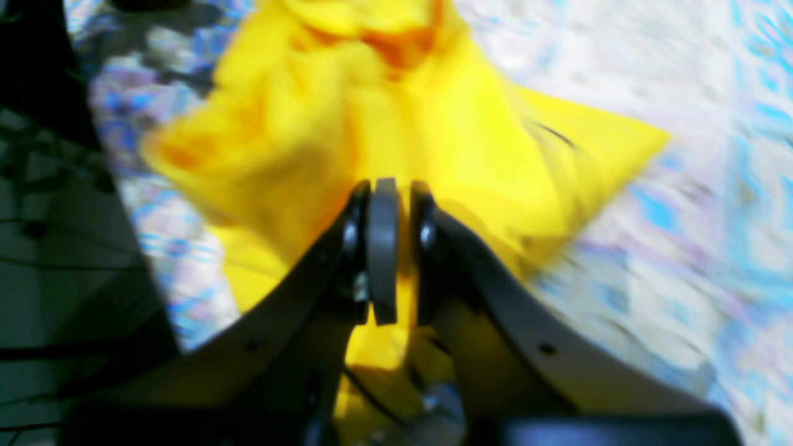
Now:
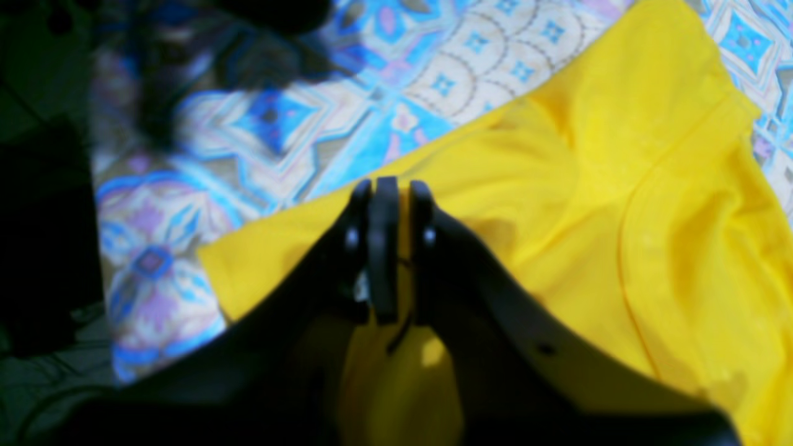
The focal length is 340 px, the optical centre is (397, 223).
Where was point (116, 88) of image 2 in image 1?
[126, 156]
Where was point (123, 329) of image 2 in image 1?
[166, 294]
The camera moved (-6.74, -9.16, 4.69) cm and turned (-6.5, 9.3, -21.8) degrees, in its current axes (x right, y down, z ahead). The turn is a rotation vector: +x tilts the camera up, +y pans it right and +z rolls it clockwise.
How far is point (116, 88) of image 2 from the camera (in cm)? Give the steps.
In image 1: (126, 156)
Lens distortion: small
Corrected for the turn = (126, 156) rotated by (6.5, -9.3, 21.8) degrees = (70, -29)
Parallax in y = -29 - 88 = -117 px
Pixels from centre = -29 - 223 = -252 px
Depth = (focal length * move down - pixels from centre * move ahead) / parallax = (340 * (-9.16) - (-252) * 4.69) / (-117) = (-3114.4 - (-1181.88)) / (-117) = -1932.52 / (-117) = 16.5 cm
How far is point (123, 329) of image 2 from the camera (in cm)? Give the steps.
In image 1: (166, 294)
Lens distortion: small
Corrected for the turn = (166, 294) rotated by (6.5, -9.3, 21.8) degrees = (72, 148)
Parallax in y = 148 - 329 = -181 px
Pixels from centre = 148 - 223 = -75 px
Depth = (focal length * move down - pixels from centre * move ahead) / parallax = (340 * (-9.16) - (-75) * 4.69) / (-181) = (-3114.4 - (-351.75)) / (-181) = -2762.65 / (-181) = 15.3 cm
